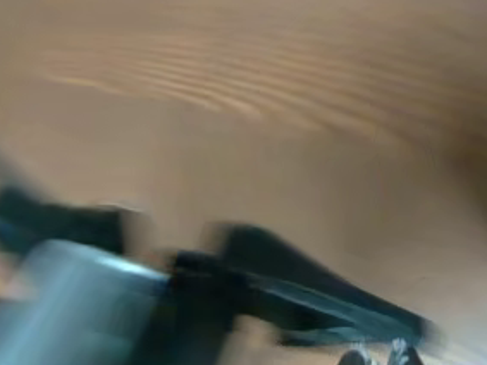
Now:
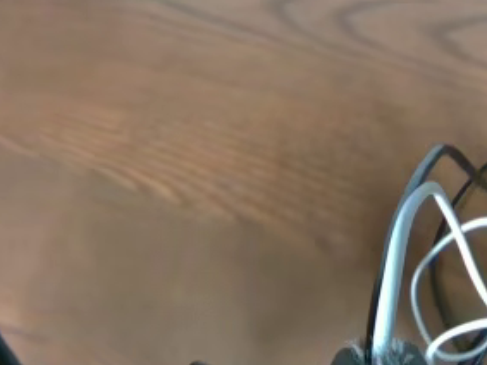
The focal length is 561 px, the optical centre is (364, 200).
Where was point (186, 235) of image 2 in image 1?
[271, 150]
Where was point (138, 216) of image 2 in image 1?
[223, 137]
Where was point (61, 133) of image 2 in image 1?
[145, 66]
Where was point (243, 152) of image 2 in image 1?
[322, 56]
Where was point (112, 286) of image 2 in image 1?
[204, 211]
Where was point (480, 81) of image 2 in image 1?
out of view
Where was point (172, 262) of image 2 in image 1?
[259, 180]
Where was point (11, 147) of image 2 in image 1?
[102, 86]
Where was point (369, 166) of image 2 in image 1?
[461, 49]
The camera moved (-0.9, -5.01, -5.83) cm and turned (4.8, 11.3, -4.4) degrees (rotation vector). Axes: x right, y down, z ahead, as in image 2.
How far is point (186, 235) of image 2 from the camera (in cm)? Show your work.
Match in image 1: (271, 150)
Lens distortion: small
Corrected for the turn = (271, 150) rotated by (-4.8, -11.3, 4.4) degrees = (155, 184)
Disparity in y = 184 - 235 = -51 px
Pixels from centre = 184 - 200 = -16 px
Depth = (focal length · move down - pixels from centre · move ahead) / disparity = (561 · (-5.01) - (-16) · (-5.83)) / (-51) = (-2810.61 - 93.28) / (-51) = -2903.89 / (-51) = 56.9 cm
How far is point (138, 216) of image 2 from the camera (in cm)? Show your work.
Match in image 1: (223, 137)
Lens distortion: small
Corrected for the turn = (223, 137) rotated by (-4.8, -11.3, 4.4) degrees = (103, 166)
Disparity in y = 166 - 216 = -50 px
Pixels from centre = 166 - 200 = -34 px
Depth = (focal length · move down - pixels from centre · move ahead) / disparity = (561 · (-5.01) - (-34) · (-5.83)) / (-50) = (-2810.61 - 198.22) / (-50) = -3008.83 / (-50) = 60.2 cm
